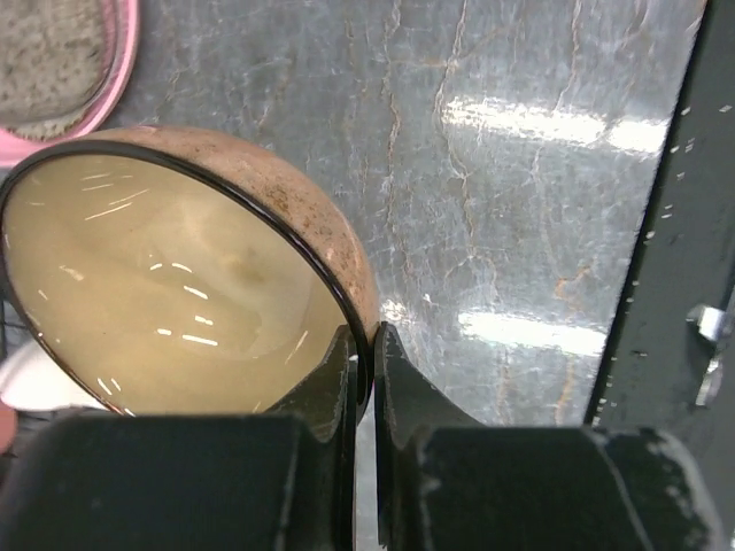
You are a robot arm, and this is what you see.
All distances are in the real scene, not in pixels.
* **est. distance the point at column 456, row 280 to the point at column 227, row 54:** 21cm
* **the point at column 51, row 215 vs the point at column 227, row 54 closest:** the point at column 51, row 215
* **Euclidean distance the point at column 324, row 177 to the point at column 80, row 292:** 17cm
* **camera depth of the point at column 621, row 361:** 30cm
